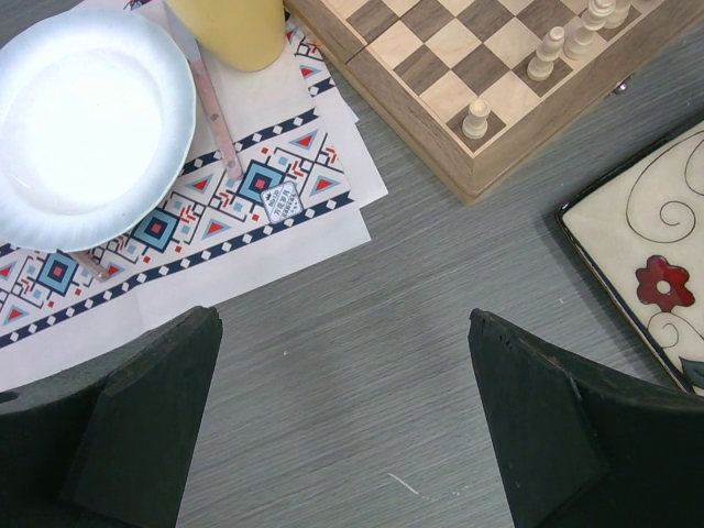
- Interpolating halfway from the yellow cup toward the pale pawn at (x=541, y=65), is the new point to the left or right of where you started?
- Right
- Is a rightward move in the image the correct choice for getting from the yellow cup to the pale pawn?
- Yes
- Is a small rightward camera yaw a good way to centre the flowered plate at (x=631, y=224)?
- Yes
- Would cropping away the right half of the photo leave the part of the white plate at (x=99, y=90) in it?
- Yes
